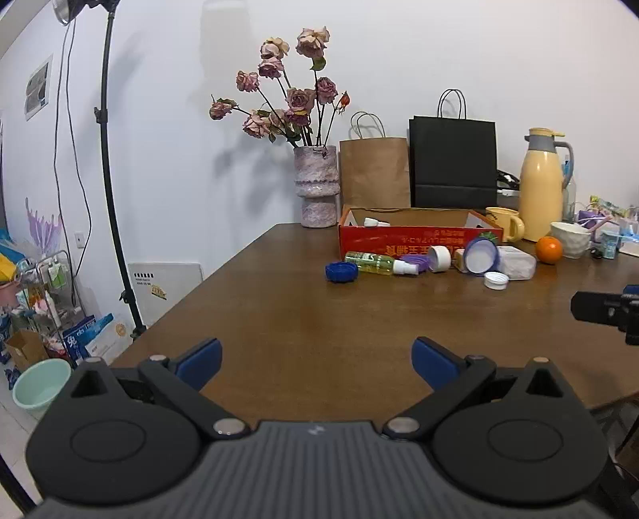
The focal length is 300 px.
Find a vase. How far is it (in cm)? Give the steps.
Location: (316, 163)
Edge pixels: (295, 187), (339, 186)
Apparent size = sqrt((339 - 295)**2 + (187 - 186)**2) = 44 px
True size ~ 12.7 cm
Distance = focal length * true size / apparent size = 300 * 12.7 / 44 = 86.6 cm
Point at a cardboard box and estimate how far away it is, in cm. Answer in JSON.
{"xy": [415, 229], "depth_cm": 53.2}
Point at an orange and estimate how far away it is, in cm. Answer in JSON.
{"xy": [549, 249], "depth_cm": 48.3}
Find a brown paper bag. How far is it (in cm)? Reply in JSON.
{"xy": [374, 166], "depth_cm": 84.2}
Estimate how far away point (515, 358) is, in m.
0.260
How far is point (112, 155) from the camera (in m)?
1.035
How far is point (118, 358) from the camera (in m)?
0.300
